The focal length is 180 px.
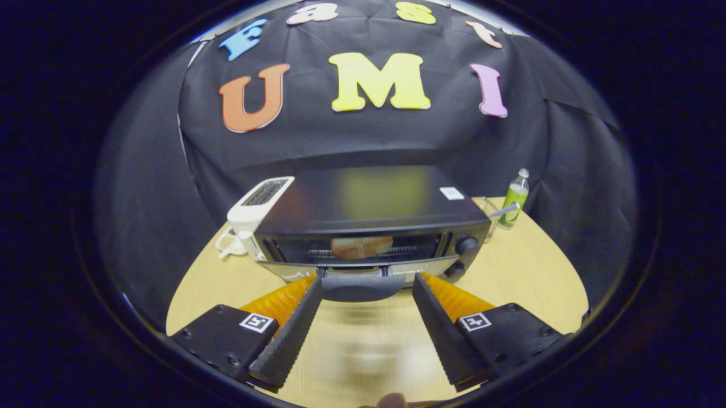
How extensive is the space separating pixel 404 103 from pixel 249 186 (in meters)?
0.745

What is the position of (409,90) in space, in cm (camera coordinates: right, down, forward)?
(15.8, -51.6, 55.4)

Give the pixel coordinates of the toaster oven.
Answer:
[369,226]

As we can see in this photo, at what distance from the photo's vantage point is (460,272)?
10.33 inches

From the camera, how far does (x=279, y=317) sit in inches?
3.03

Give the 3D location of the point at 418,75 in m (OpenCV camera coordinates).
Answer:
(0.200, -0.602, 0.521)

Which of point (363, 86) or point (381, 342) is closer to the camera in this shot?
point (381, 342)

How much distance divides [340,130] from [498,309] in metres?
0.693

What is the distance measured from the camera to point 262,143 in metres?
0.593

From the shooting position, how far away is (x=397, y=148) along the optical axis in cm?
65.6

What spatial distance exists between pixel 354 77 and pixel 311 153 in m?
0.387

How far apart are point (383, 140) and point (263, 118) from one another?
49.3 cm

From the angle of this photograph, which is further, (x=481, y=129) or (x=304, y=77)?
(x=481, y=129)

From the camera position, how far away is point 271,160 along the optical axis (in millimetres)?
629

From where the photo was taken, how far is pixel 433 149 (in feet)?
2.185

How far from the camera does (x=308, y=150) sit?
24.82 inches

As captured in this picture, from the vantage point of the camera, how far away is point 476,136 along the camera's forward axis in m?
0.644

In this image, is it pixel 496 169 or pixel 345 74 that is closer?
pixel 345 74
